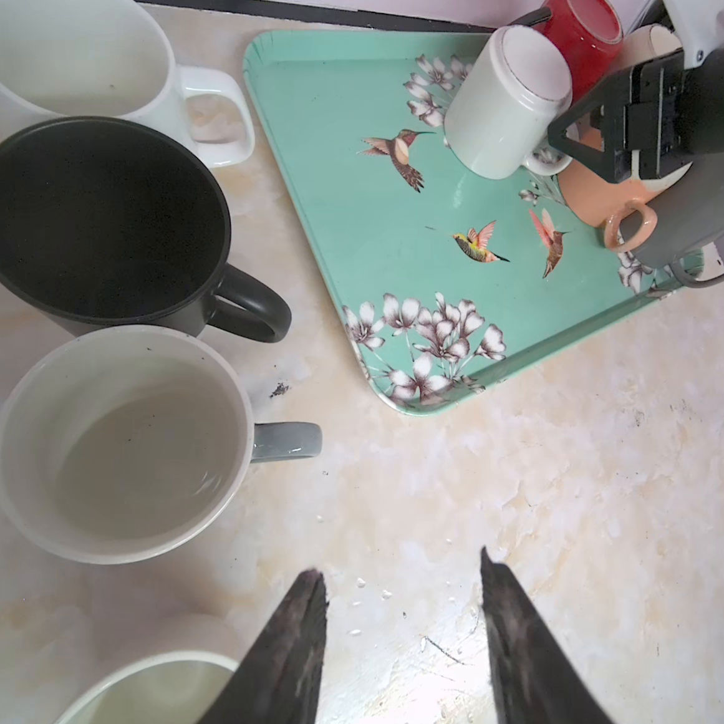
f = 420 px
### Suppose the picture is shown in a mirror. Does the white mug at pixel (x=63, y=58) then appear on the left?
no

### If we keep only the pixel columns to the left of the white mug at pixel (x=63, y=58)'s center, is the pink handle at pixel (x=633, y=206)'s center kept?
no

### If something moved straight from the lens to each object at the same pace, which trip, to the white mug at pixel (x=63, y=58) or the pink handle at pixel (x=633, y=206), would be quicker?
the white mug

### If you ran a tape measure from the lens to each object, which of the white mug at pixel (x=63, y=58) or the pink handle at pixel (x=633, y=206) would give the smaller reading?
the white mug

